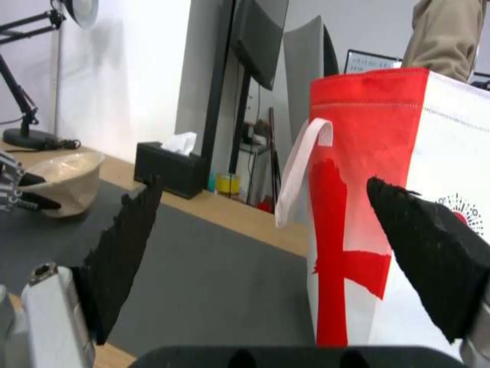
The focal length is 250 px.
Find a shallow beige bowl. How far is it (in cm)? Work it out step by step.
Pixel: (67, 189)
Opposite edges: (59, 156), (69, 215)
Size in the image = sqrt((69 - 59)^2 + (215 - 156)^2) = 60 px
Physical size: about 12.6 cm
Distance from the camera = focal length * physical size / size in the image = 250 * 12.6 / 60 = 52.5 cm
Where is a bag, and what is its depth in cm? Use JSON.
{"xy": [411, 128], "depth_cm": 23.3}
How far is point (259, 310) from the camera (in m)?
0.435
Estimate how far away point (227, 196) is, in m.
1.213
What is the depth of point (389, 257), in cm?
23.6
